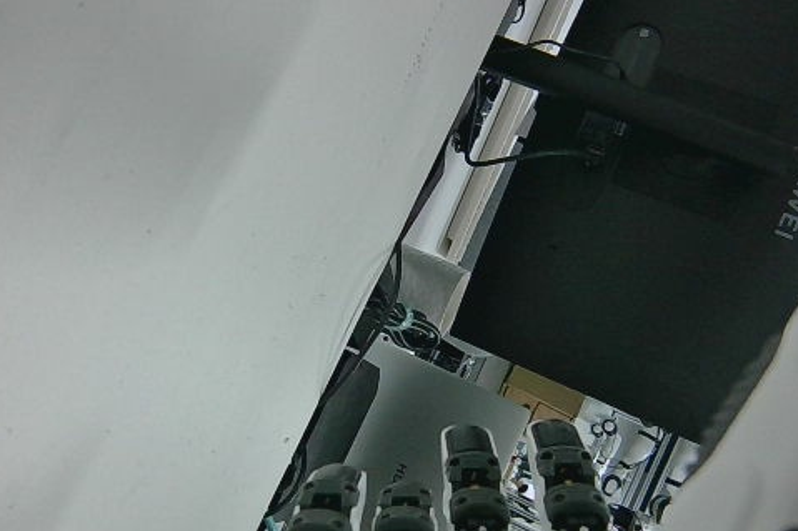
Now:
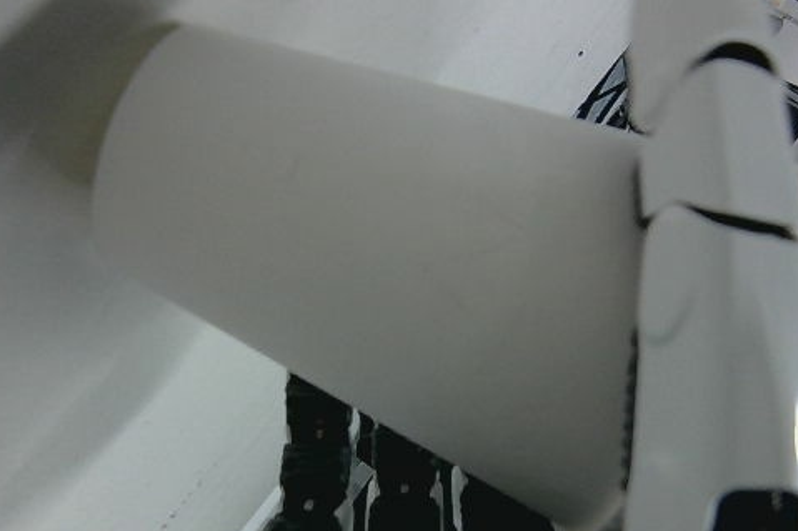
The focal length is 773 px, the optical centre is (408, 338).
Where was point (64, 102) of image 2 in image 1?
out of view
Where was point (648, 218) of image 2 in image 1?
on the gripper
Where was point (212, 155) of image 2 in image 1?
out of view
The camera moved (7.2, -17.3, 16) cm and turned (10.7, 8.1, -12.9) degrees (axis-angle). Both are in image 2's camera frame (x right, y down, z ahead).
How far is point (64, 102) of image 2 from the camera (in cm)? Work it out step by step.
In image 1: out of view, so can't triangulate
Estimated depth: about 13.5 cm
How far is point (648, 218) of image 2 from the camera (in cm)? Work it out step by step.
In image 1: it moves with the camera, so can't triangulate
Estimated depth: about 9.3 cm
